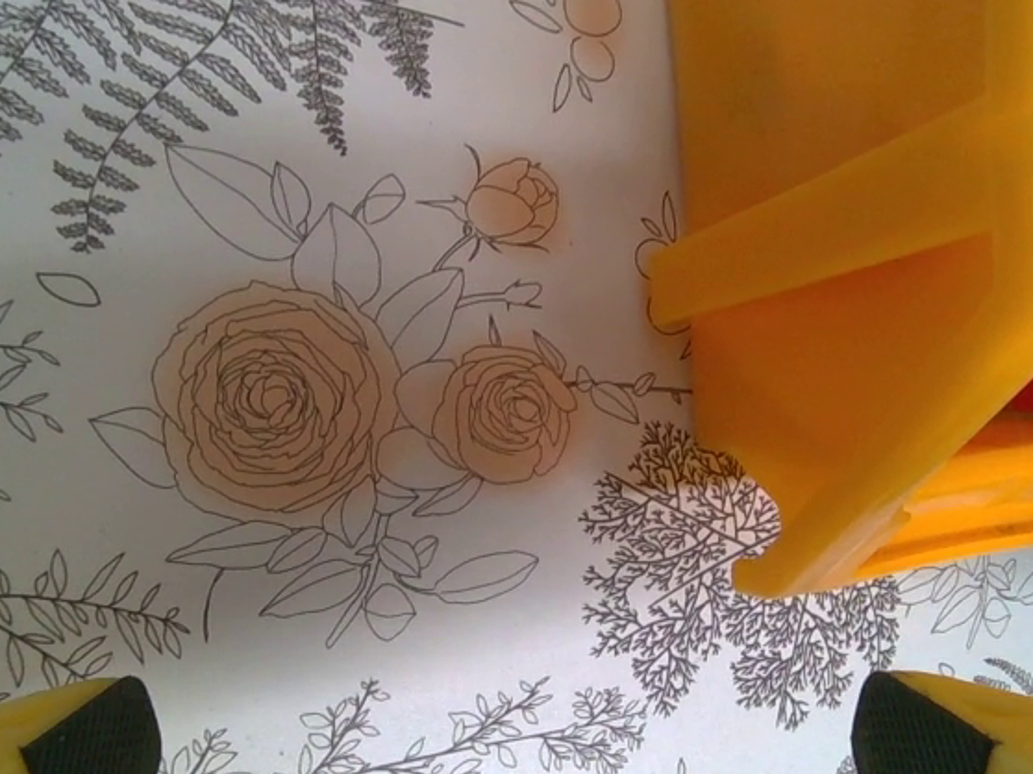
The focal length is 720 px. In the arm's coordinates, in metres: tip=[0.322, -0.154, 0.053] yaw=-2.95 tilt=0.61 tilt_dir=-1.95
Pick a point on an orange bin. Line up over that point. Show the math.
Orange bin: pixel (872, 269)
Where the gripper would land: (426, 647)
Error right in the picture ≈ 0.045 m
Error up in the picture ≈ 0.057 m
Picture right, in the arm's axes = (cos(yaw), sin(yaw)) = (cos(-2.95), sin(-2.95)) = (-0.982, -0.190)
Picture up, in the arm's axes = (-sin(yaw), cos(yaw)) = (0.190, -0.982)
Move = error right · picture right + error up · picture up = 0.045 · (-0.982, -0.190) + 0.057 · (0.190, -0.982) = (-0.033, -0.065) m
Goal = tip + move = (0.322, -0.154) + (-0.033, -0.065) = (0.289, -0.219) m
Length of the move = √((-0.033)² + (-0.065)²) = 0.073 m
Lined up to begin with (within 0.02 m)? 0.073 ≥ 0.02, so no
